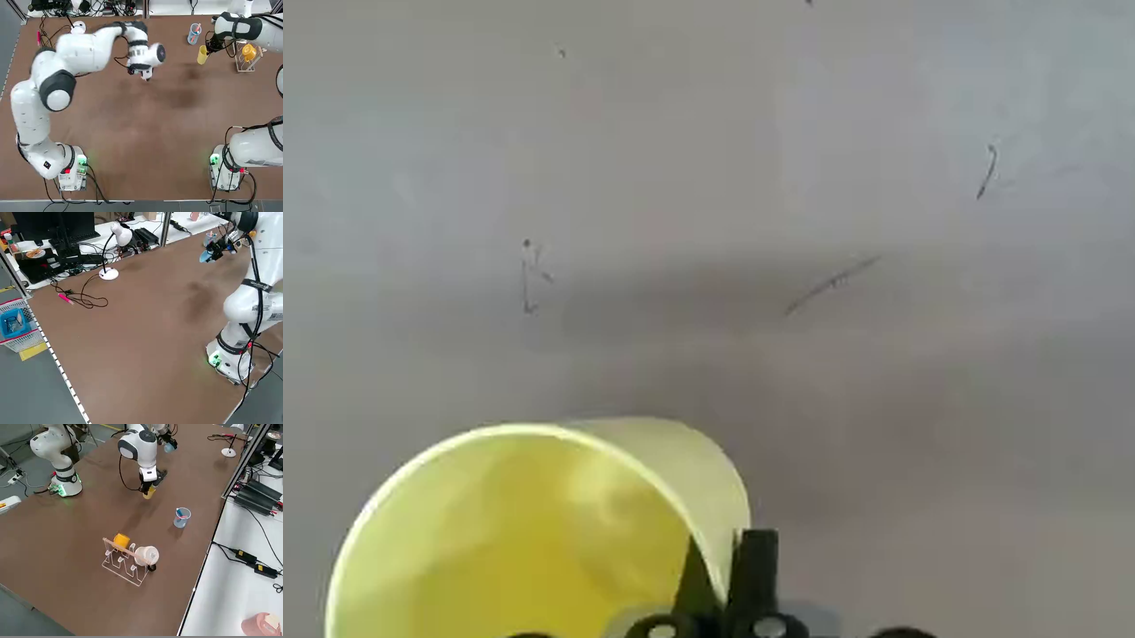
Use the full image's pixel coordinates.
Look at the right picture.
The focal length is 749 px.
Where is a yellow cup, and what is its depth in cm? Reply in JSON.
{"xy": [531, 576], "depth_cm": 18.7}
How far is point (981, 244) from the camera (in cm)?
29.2
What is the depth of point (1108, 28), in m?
0.274
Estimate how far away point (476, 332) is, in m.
0.331
